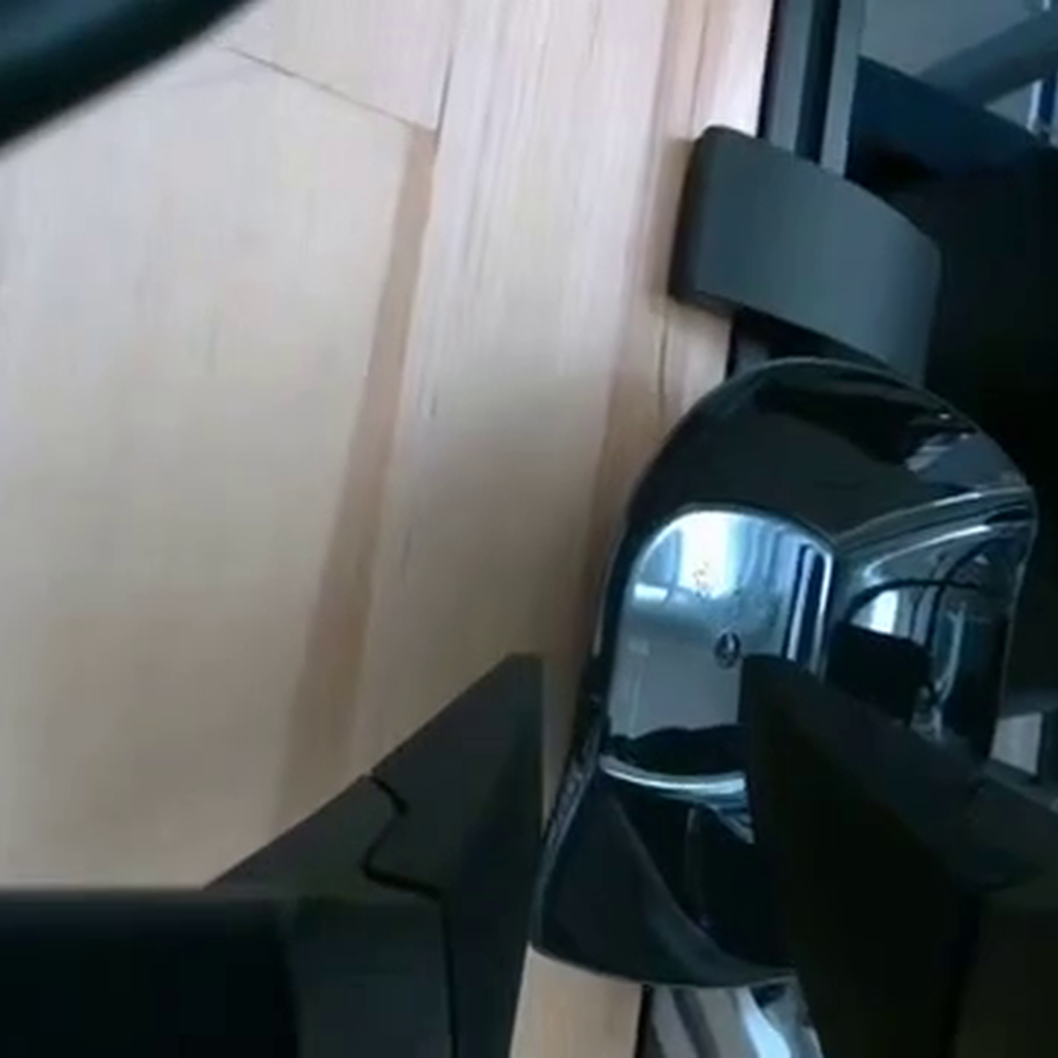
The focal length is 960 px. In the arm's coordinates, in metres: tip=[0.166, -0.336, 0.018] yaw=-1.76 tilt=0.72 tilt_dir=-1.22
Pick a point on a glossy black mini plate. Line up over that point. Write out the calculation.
Glossy black mini plate: at (792, 601)
Spot straight below the gripper: (626, 699)
Gap right in the image: about 0.022 m
Gap up in the image: about 0.011 m
Image right, in the arm's axes = (cos(yaw), sin(yaw)) = (cos(-1.76), sin(-1.76)) = (-0.188, -0.982)
Image up, in the arm's axes = (-sin(yaw), cos(yaw)) = (0.982, -0.188)
Move = gap right * image right + gap up * image up = 0.022 * (-0.188, -0.982) + 0.011 * (0.982, -0.188) = (0.007, -0.024) m
New position = tip + move = (0.166, -0.336) + (0.007, -0.024) = (0.173, -0.360) m
Length of the move = sqrt(0.007^2 + (-0.024)^2) = 0.025 m
Already lined up (within 0.02 m)? 0.025 >= 0.02, so no
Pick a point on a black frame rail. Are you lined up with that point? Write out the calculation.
Black frame rail: at (803, 72)
Spot straight below the gripper: (626, 699)
Gap right in the image: about 0.056 m
Gap up in the image: about 0.098 m
Image right, in the arm's axes = (cos(yaw), sin(yaw)) = (cos(-1.76), sin(-1.76)) = (-0.188, -0.982)
Image up, in the arm's axes = (-sin(yaw), cos(yaw)) = (0.982, -0.188)
Move = gap right * image right + gap up * image up = 0.056 * (-0.188, -0.982) + 0.098 * (0.982, -0.188) = (0.086, -0.073) m
New position = tip + move = (0.166, -0.336) + (0.086, -0.073) = (0.252, -0.409) m
Length of the move = sqrt(0.086^2 + (-0.073)^2) = 0.113 m
Lined up (within 0.02 m)? 0.113 >= 0.02, so no
